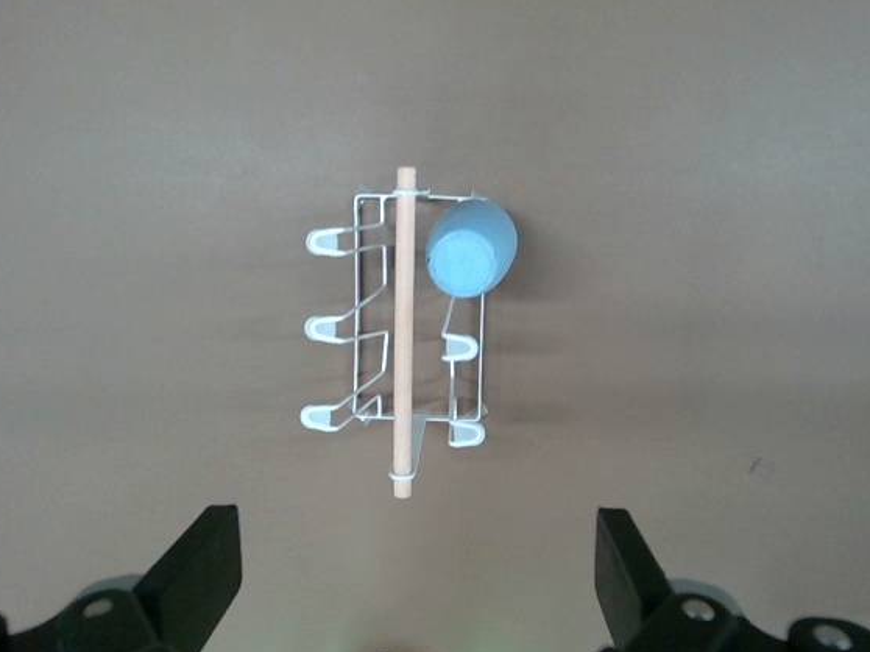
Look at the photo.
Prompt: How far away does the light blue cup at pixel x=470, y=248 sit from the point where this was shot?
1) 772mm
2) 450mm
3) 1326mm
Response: 2

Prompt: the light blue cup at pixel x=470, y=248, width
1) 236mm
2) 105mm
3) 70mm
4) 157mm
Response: 3

